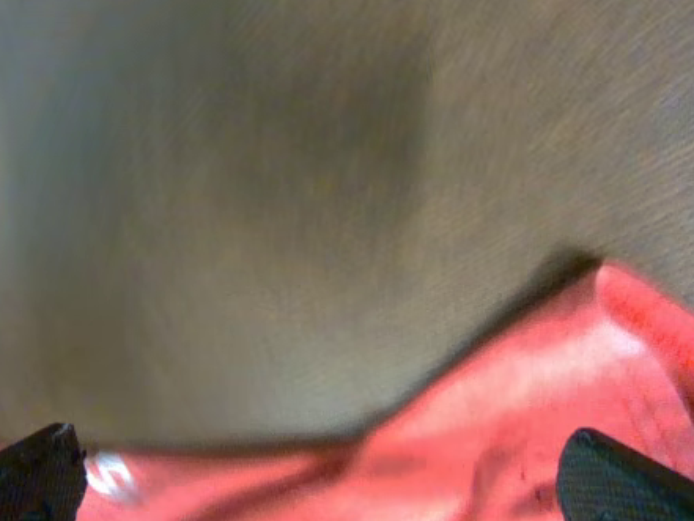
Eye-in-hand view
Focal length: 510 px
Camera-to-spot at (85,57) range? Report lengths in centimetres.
Around 24.6 centimetres.
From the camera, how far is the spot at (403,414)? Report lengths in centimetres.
About 22.5 centimetres.
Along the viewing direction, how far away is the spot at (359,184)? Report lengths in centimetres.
Estimated at 19.9 centimetres.
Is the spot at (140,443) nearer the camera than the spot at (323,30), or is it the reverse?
Closer: the spot at (323,30)
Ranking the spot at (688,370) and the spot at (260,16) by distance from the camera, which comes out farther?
The spot at (260,16) is farther.
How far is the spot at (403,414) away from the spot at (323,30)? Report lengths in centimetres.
approx 16.0 centimetres
